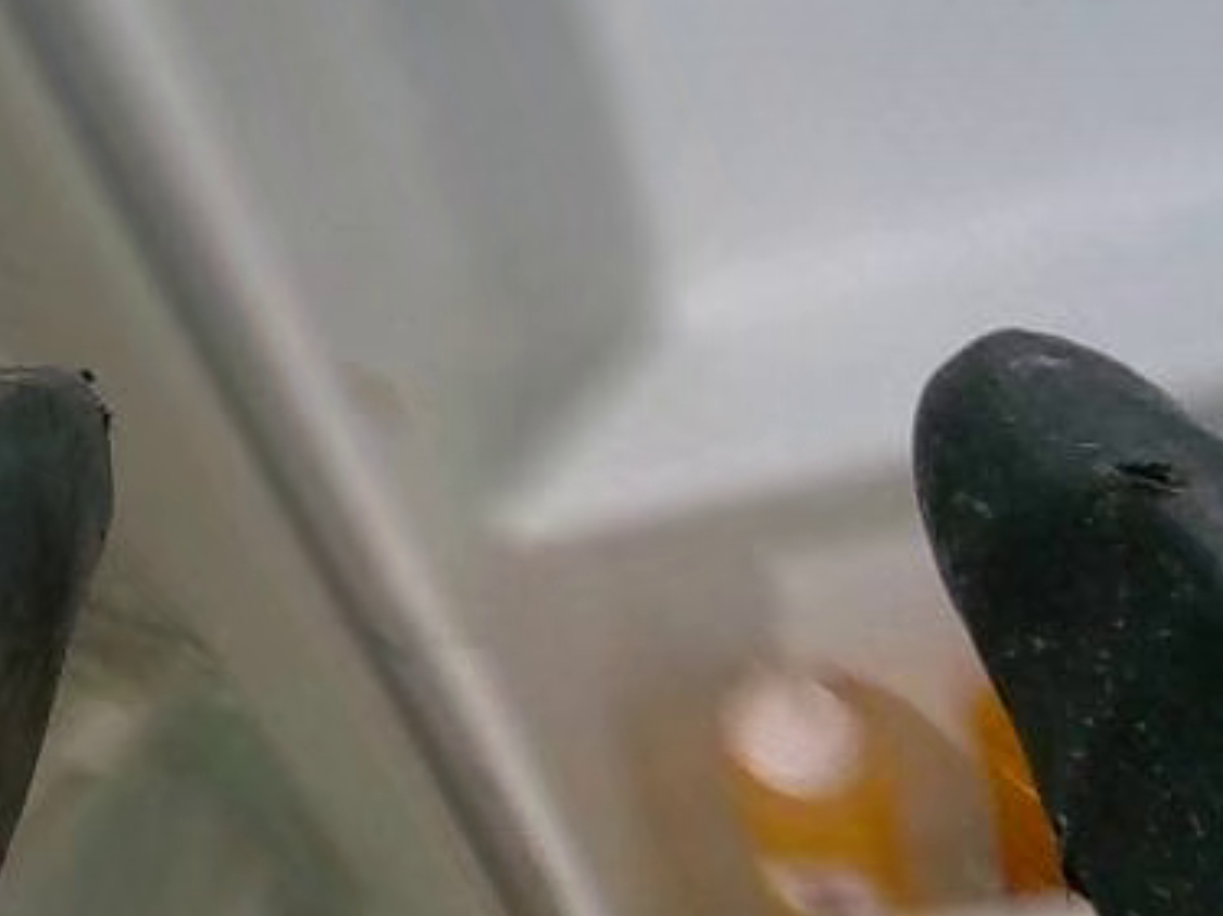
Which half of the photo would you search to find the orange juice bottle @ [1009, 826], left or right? right
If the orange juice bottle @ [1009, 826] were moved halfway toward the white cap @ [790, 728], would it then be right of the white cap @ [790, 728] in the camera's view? yes
